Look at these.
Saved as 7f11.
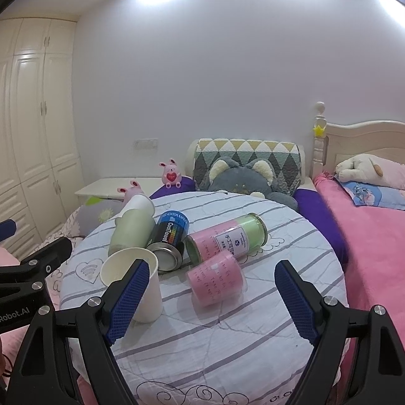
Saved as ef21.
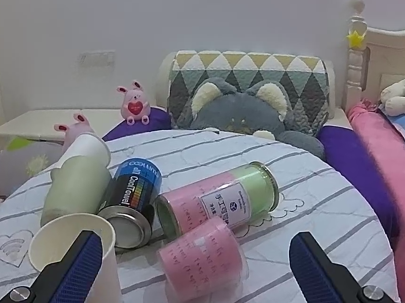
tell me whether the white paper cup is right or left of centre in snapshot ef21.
left

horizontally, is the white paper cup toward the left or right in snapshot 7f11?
left

